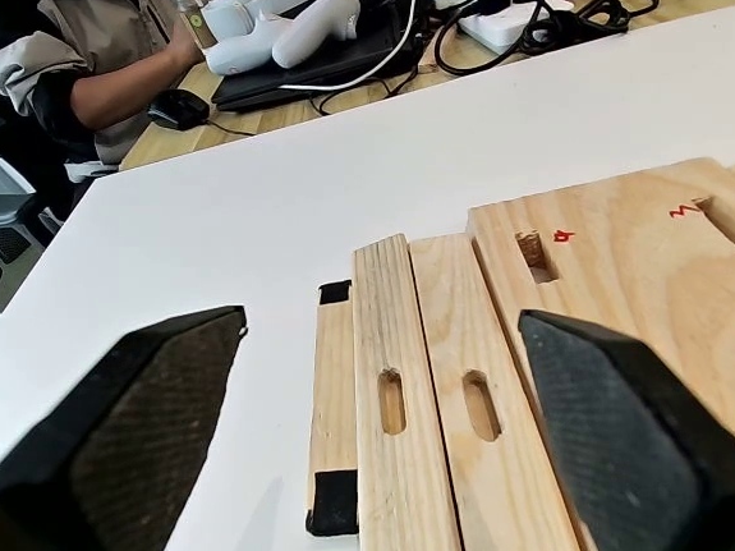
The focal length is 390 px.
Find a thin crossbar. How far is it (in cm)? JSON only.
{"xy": [335, 412], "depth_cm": 17.4}
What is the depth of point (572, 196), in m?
0.218
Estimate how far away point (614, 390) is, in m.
0.061
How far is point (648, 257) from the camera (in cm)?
18.0
